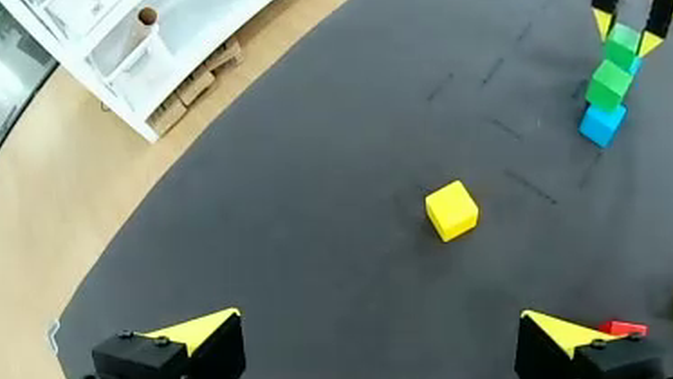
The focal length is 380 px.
Q1. With x increasing toward the image's left edge, which of the green cube at (610, 80) or the yellow cube at (451, 206) has the larger x?
A1. the yellow cube

Q2. If the image were rotated 180 degrees, which side of the green cube at (610, 80) would the yellow cube at (451, 206) be on, left or right?
A2. right

Q3. If the robot shifts sideways to the camera's right, does it go away from or toward the blue cube at (599, 125)?
A3. toward

